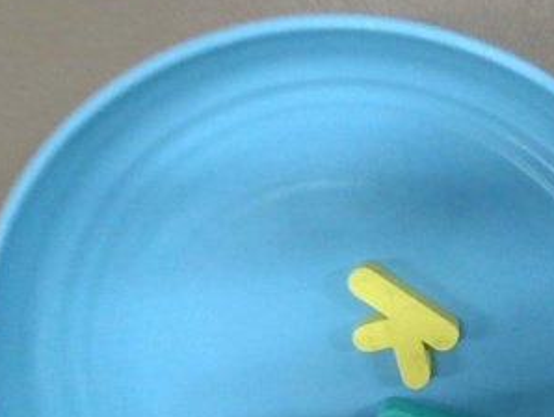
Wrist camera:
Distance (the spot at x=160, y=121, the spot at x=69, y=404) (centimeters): 8.5
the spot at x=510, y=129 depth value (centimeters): 16.9
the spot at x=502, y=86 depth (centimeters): 16.3
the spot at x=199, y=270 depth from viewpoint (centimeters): 20.2
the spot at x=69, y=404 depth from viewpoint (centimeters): 20.9
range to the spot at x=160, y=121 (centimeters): 18.9
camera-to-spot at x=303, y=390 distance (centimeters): 20.1
